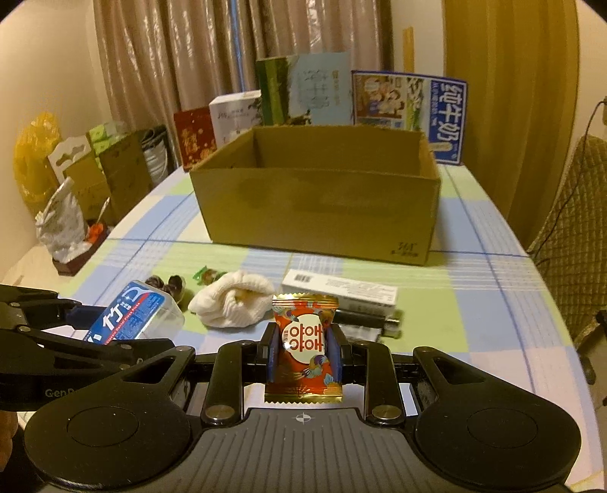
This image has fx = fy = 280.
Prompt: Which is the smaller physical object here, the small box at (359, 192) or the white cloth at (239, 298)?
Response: white cloth

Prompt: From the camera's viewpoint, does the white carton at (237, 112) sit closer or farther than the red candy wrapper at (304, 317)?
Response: farther

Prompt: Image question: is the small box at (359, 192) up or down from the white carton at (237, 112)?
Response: down

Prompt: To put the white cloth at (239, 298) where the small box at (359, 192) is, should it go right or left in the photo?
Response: right

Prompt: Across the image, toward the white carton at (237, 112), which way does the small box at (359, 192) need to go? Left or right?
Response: left

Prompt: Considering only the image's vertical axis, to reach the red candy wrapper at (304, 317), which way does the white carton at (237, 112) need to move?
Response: down

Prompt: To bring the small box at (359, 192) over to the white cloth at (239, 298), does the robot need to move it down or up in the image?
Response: down

